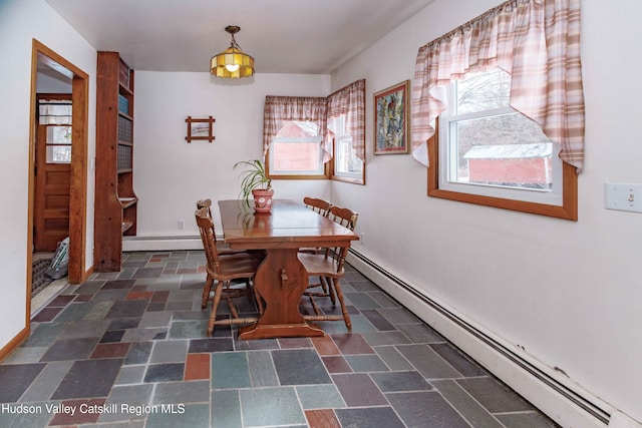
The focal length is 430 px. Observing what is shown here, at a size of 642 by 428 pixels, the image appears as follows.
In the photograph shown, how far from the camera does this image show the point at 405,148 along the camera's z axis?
347 cm

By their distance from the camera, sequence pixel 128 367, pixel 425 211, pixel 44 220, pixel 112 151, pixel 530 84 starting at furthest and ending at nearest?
pixel 44 220
pixel 112 151
pixel 425 211
pixel 128 367
pixel 530 84

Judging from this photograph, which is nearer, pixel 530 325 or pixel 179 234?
pixel 530 325

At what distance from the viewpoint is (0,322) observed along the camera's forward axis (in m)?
2.37

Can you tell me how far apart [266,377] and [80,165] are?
280 cm

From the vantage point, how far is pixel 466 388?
2.10 m

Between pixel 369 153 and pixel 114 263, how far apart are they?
2.81m

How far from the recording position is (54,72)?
4.91m

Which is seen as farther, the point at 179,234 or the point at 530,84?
the point at 179,234

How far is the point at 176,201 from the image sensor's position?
17.9ft

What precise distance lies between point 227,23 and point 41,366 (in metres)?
2.78

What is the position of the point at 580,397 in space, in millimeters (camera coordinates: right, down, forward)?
(1063, 753, 1744)

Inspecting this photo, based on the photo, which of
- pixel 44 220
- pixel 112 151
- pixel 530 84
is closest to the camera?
pixel 530 84

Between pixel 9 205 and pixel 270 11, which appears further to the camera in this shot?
pixel 270 11

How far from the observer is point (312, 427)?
1.77m

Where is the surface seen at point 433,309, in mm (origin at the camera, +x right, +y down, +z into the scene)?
(767, 648, 2891)

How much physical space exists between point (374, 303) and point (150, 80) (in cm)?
395

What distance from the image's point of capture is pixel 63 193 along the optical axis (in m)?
5.11

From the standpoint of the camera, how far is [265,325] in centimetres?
269

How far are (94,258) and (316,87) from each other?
3.35 meters

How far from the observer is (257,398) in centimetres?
199

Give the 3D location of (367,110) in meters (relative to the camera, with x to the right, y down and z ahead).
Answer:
(0.48, -1.05, 4.34)

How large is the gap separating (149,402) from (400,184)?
8.03 feet
